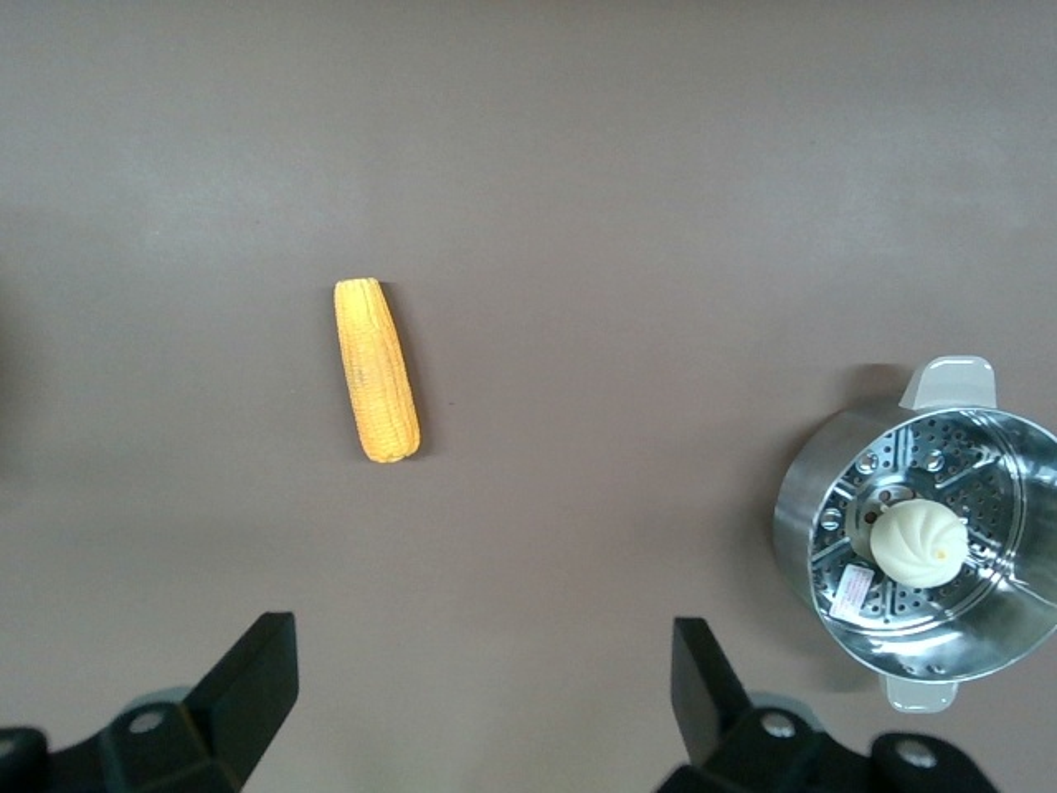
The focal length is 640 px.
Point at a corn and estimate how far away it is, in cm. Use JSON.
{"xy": [375, 372], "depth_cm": 51.5}
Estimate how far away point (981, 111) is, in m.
0.530
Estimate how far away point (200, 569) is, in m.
0.586
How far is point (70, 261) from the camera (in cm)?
54.0
